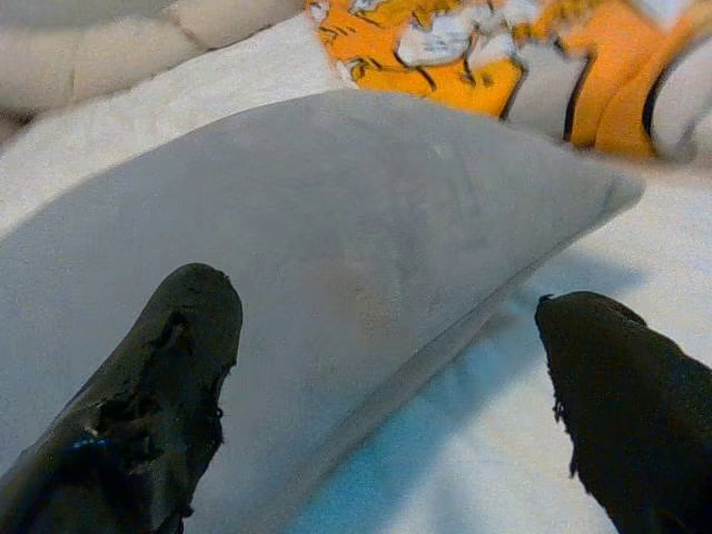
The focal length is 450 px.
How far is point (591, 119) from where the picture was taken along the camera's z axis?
12.41 inches

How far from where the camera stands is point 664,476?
6.5 cm

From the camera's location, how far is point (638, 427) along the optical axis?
7.0 cm

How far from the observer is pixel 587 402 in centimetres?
8.5

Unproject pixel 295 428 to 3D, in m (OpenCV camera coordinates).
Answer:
(-0.020, 0.053, 0.145)

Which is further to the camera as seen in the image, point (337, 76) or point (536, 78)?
point (337, 76)

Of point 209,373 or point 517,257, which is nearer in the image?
point 209,373

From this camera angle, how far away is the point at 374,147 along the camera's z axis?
0.637 ft

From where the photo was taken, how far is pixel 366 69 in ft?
1.92

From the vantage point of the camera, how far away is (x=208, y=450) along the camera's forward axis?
7.7 cm

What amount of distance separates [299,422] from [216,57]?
0.94m

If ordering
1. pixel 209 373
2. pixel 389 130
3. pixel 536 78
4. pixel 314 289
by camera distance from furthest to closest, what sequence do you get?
pixel 536 78
pixel 389 130
pixel 314 289
pixel 209 373

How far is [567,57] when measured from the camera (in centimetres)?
32.9

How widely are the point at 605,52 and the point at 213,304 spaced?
33.8 cm

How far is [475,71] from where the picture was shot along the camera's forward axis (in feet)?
1.27

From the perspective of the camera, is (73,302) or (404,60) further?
(404,60)

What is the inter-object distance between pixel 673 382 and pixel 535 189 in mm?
139

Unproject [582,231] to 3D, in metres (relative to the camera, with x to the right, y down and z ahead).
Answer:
(0.102, -0.014, 0.204)

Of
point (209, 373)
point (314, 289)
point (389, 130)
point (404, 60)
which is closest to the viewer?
point (209, 373)

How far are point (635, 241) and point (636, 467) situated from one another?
0.25 metres

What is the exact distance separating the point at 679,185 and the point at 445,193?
0.21 meters

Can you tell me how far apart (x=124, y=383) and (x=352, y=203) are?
12.5 centimetres

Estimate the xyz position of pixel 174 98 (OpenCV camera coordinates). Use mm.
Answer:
(-330, -295, 798)
